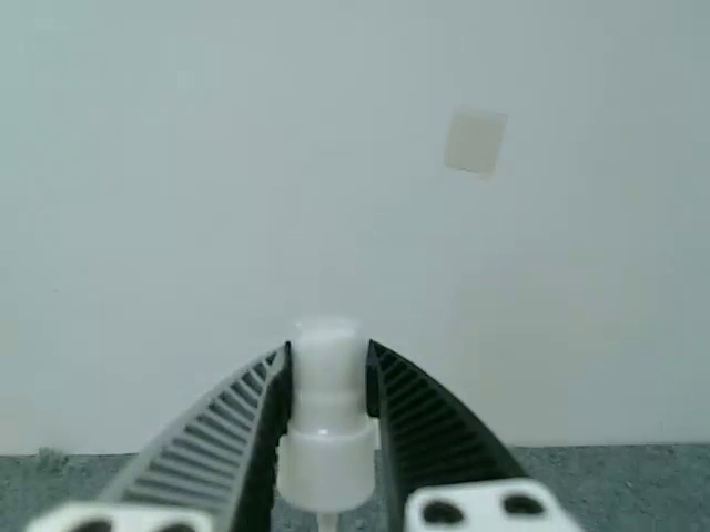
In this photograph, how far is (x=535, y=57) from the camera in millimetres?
451

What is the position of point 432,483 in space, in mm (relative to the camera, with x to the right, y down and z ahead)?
(13, 35, 82)

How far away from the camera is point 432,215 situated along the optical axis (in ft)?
1.639

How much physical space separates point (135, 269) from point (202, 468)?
1.463ft

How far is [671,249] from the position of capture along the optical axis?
0.541 m

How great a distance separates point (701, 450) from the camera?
1.973ft

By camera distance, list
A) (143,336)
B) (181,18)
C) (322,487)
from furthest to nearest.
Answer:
(143,336) → (181,18) → (322,487)

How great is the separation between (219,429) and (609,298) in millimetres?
555

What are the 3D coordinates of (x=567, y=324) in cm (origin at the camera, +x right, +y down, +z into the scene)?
(23.8, 5.9, 55.9)

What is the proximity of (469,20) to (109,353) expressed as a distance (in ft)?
1.519

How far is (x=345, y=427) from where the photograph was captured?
12.8 centimetres

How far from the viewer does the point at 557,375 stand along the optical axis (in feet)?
1.923

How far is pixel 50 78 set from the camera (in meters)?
0.414

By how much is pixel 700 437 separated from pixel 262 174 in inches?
25.28

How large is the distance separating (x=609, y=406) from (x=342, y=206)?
16.31 inches

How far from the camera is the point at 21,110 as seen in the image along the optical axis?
41.8 cm

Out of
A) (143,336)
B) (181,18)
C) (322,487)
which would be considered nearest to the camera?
(322,487)

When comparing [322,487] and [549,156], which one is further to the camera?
[549,156]

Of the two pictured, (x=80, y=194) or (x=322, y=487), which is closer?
(x=322, y=487)

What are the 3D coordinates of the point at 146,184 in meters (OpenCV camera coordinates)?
(-0.189, -0.079, 0.458)

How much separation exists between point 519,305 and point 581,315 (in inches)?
2.95

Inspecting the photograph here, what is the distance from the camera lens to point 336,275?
512 millimetres

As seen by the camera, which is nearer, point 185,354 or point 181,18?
point 181,18
